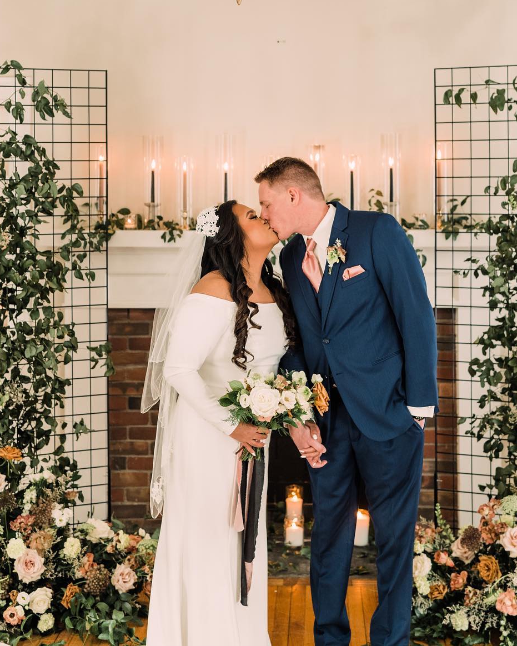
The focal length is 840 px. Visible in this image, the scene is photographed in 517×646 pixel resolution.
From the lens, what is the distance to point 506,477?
3512mm

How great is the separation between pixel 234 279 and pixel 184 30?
6.79ft

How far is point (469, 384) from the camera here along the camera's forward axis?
170 inches

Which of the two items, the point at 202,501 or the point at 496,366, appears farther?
the point at 496,366

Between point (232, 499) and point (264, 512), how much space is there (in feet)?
0.77

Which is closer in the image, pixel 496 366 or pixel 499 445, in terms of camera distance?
pixel 499 445

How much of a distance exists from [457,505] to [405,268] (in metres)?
1.95

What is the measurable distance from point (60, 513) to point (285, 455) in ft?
5.01

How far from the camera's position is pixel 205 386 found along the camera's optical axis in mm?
2697

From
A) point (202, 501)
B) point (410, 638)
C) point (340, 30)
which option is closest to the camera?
point (202, 501)

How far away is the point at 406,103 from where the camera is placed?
13.9ft

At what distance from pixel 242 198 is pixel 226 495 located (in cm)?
192

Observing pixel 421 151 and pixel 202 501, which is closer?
pixel 202 501

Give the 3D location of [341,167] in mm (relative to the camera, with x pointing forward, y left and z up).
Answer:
(4262, -426, 795)

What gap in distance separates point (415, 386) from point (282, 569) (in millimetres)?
1722

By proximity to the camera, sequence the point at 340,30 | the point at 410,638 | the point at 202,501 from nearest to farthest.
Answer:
the point at 202,501 → the point at 410,638 → the point at 340,30

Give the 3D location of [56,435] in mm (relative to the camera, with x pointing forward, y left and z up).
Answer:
(3555, 848, -469)

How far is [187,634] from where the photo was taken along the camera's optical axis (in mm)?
2774

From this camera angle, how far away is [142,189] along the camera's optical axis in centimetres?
433

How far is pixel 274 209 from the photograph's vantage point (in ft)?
9.37

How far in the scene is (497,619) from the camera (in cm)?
338

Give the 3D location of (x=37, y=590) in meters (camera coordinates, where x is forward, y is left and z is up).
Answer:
(3.43, 0.89, -1.08)

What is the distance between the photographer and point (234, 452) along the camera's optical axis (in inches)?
110
